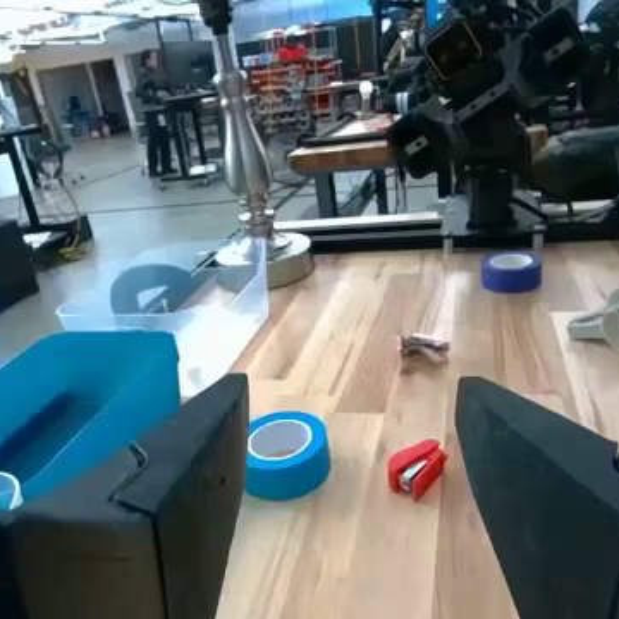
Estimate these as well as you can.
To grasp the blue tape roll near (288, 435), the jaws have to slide left.
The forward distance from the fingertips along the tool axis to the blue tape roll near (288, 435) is 232 millimeters.
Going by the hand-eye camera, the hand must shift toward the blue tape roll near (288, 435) down.
